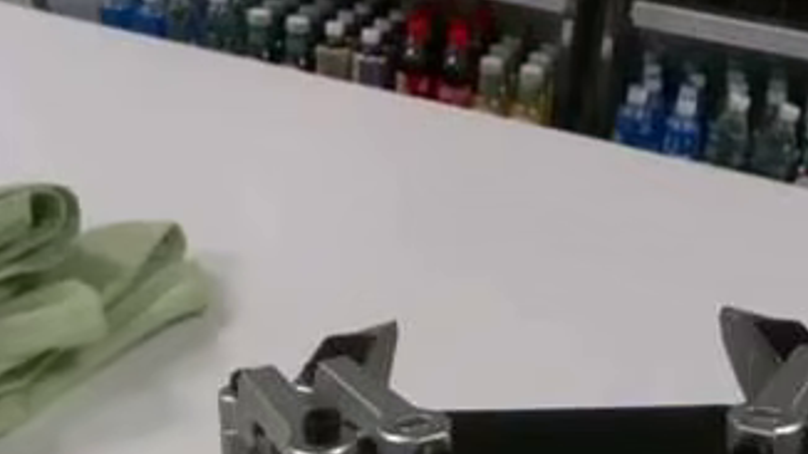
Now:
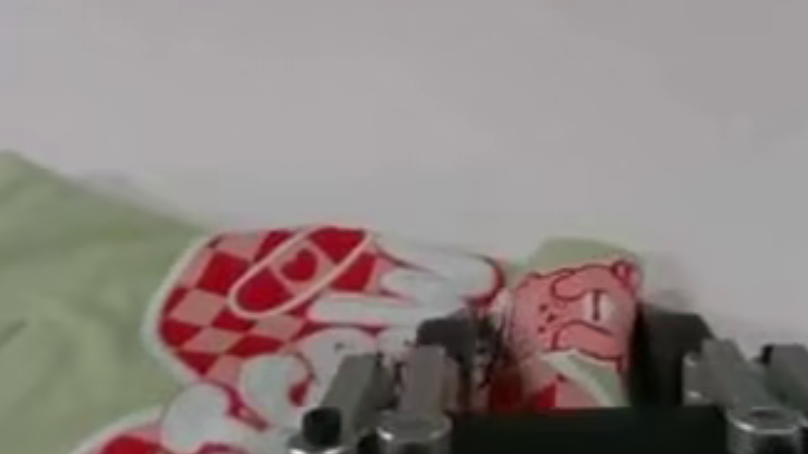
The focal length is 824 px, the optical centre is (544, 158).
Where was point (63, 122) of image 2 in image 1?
[36, 130]
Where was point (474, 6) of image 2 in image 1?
[344, 118]
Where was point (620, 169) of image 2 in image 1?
[402, 233]
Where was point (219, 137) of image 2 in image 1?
[147, 162]
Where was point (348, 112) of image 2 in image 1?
[239, 166]
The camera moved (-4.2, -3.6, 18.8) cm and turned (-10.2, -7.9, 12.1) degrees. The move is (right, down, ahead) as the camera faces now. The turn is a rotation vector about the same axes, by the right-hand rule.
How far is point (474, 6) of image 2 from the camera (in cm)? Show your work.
Same point in image 1: (344, 118)
Lens distortion: small
Without the rotation = (344, 118) rotated by (10.2, 7.9, -12.1) degrees = (438, 3)
Parallax in x = 438 - 474 = -36 px
Pixels from centre = 438 - 544 = -106 px
Depth = (focal length × move right - pixels from centre × move ahead) / parallax = (824 × (-4.2) - (-106) × 18.8) / (-36) = (-3460.8 - (-1992.8)) / (-36) = -1468 / (-36) = 40.8 cm
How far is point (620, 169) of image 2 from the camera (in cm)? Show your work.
Same point in image 1: (402, 233)
Lens distortion: small
Without the rotation = (402, 233) rotated by (10.2, 7.9, -12.1) degrees = (520, 103)
Parallax in x = 520 - 620 = -100 px
Pixels from centre = 520 - 544 = -24 px
Depth = (focal length × move right - pixels from centre × move ahead) / parallax = (824 × (-4.2) - (-24) × 18.8) / (-100) = (-3460.8 - (-451.2)) / (-100) = -3009.6 / (-100) = 30.1 cm
